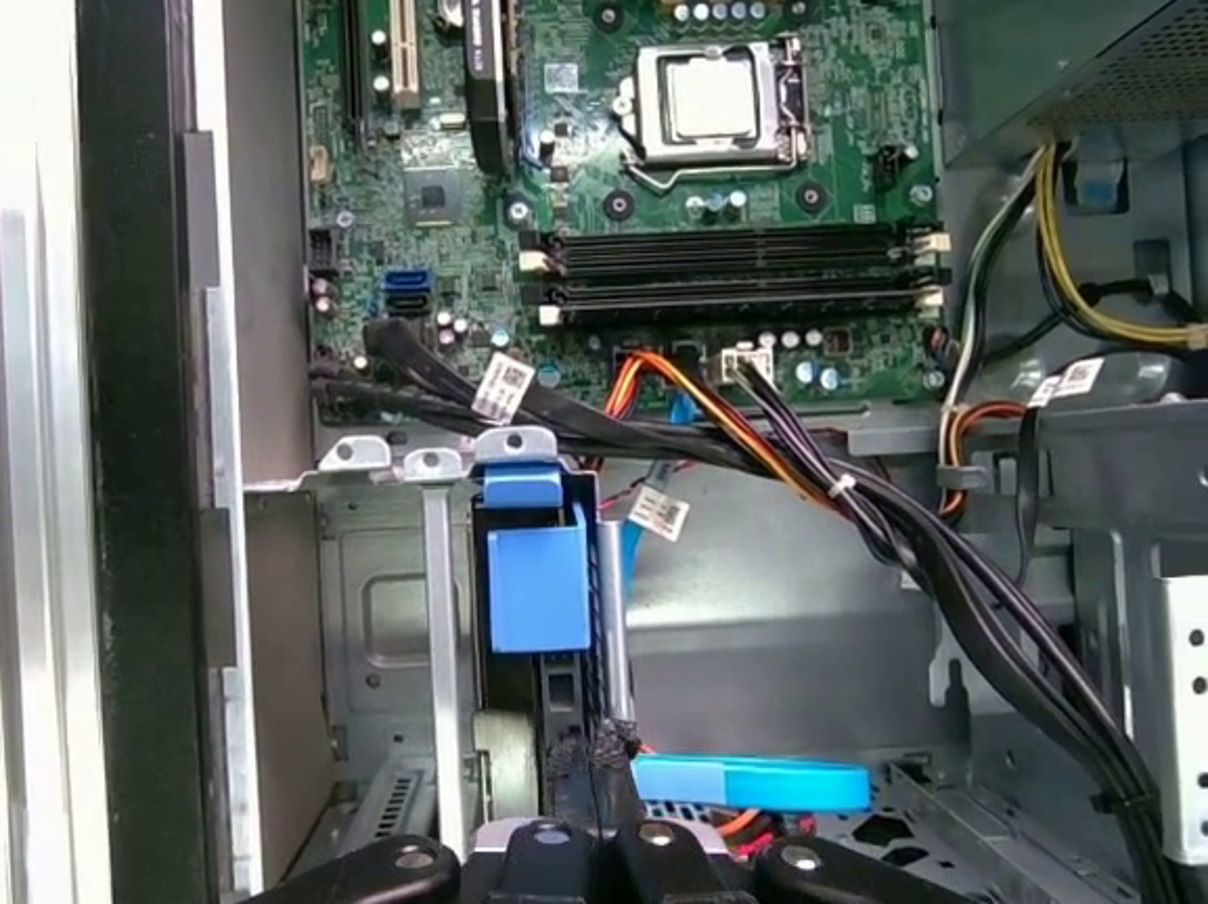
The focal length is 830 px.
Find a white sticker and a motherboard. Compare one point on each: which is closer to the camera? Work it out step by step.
White sticker: pixel (507, 379), depth ≈ 24.5 cm
Motherboard: pixel (591, 151), depth ≈ 31.8 cm
Depths: 24.5 < 31.8
Answer: white sticker
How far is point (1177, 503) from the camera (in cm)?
20.9
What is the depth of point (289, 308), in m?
0.29
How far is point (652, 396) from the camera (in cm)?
31.1
